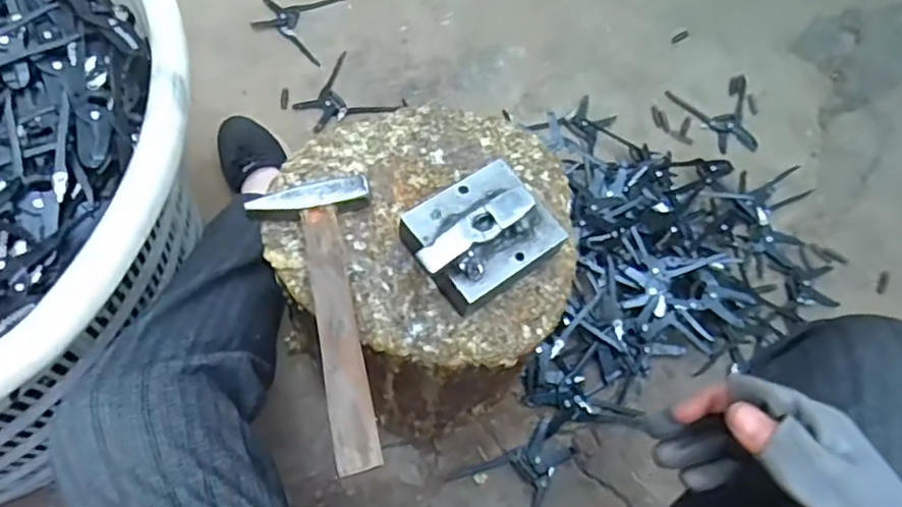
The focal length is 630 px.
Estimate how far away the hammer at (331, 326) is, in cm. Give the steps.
Edges: (285, 189), (381, 466)
Actual size across the line of sight ≈ 20.4 cm
Size in the image = sqrt((381 - 285)^2 + (466 - 189)^2) = 293 px
Depth = focal length * actual size / size in the image = 630 * 20.4 / 293 = 43.9 cm
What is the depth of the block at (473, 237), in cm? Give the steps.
Edges: (423, 270), (533, 193)
Actual size across the line of sight ≈ 9.7 cm
Size in the image = sqrt((533 - 423)^2 + (270 - 193)^2) = 134 px
Depth = focal length * actual size / size in the image = 630 * 9.7 / 134 = 45.6 cm
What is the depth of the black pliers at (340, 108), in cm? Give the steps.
Edges: (346, 52), (292, 109)
Actual size across the line of sight ≈ 11.4 cm
Size in the image = sqrt((346 - 292)^2 + (109 - 52)^2) = 79 px
Depth = focal length * actual size / size in the image = 630 * 11.4 / 79 = 90.9 cm
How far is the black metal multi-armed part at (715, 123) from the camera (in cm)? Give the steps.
Edges: (665, 95), (752, 95)
Actual size across the line of sight ≈ 12.9 cm
Size in the image = 752 - 665 = 87 px
Depth = focal length * actual size / size in the image = 630 * 12.9 / 87 = 93.4 cm
